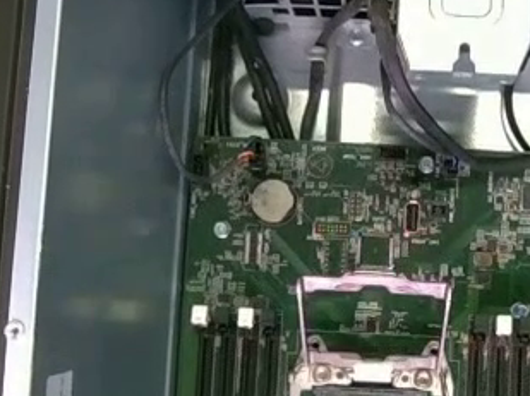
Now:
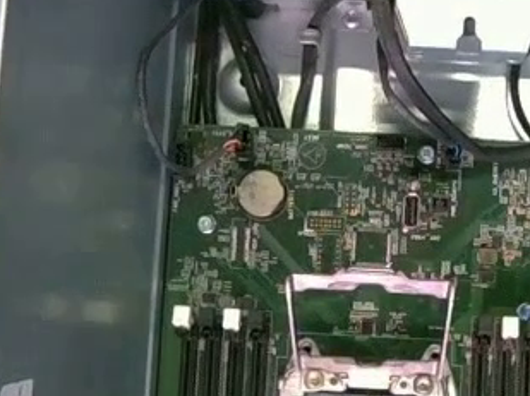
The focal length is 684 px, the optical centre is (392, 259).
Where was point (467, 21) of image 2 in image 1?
[462, 47]
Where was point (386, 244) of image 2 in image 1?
[389, 247]
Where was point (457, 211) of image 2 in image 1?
[454, 217]
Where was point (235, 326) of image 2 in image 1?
[249, 324]
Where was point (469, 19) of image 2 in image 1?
[464, 45]
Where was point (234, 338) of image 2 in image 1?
[247, 335]
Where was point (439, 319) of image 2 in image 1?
[438, 318]
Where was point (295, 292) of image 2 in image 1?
[305, 293]
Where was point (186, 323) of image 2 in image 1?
[203, 321]
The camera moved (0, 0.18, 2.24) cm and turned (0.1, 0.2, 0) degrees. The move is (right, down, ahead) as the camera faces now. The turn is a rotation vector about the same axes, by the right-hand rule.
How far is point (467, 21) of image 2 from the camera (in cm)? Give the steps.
Match in image 1: (462, 47)
Lens distortion: small
Corrected for the turn = (462, 47) rotated by (-0.1, -0.2, 0) degrees = (460, 48)
Parallax in y = 48 - 21 = 27 px
Pixels from centre = 48 - 259 = -211 px
Depth = (focal length * move down - pixels from centre * move ahead) / parallax = (684 * 0.18 - (-211) * 2.24) / 27 = (123.12 - (-472.64)) / 27 = 595.76 / 27 = 22.1 cm
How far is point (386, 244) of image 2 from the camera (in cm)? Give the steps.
Match in image 1: (389, 247)
Lens distortion: small
Corrected for the turn = (389, 247) rotated by (-0.1, -0.2, 0) degrees = (387, 248)
Parallax in y = 248 - 244 = 4 px, too small to triangulate
Depth: about 29.7 cm
